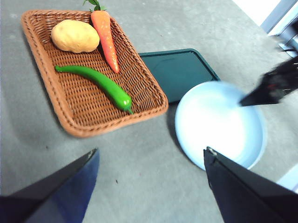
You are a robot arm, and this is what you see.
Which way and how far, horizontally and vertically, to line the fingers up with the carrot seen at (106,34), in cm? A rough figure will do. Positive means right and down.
[-10, -7]
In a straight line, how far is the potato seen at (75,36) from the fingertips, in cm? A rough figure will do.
36
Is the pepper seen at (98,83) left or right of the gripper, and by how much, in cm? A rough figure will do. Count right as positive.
-11
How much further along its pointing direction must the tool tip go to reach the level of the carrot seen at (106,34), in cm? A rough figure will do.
37
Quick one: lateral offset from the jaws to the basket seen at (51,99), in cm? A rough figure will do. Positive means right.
-15
